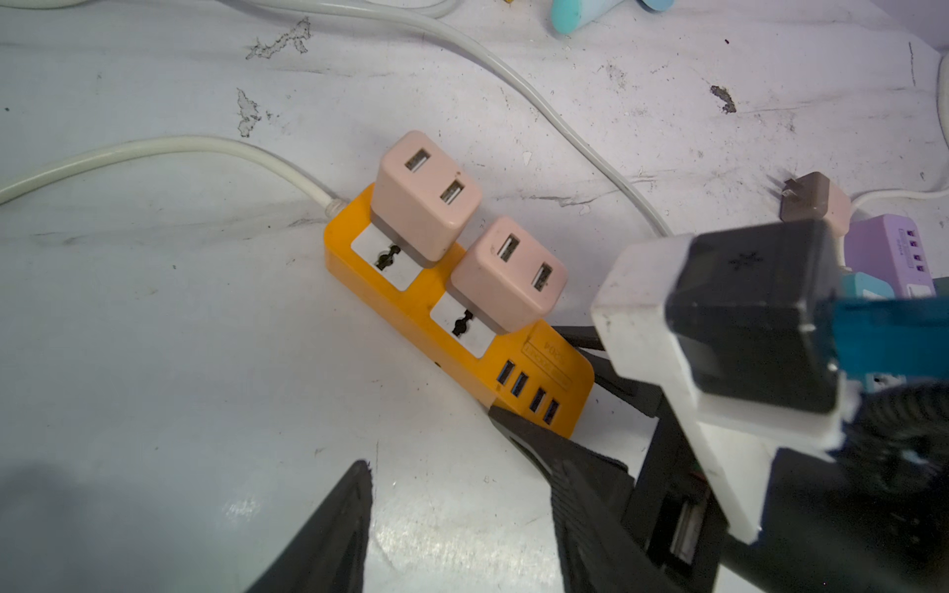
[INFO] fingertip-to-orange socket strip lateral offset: 3.6 cm to the right.
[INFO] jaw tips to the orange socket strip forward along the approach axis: 7.8 cm.
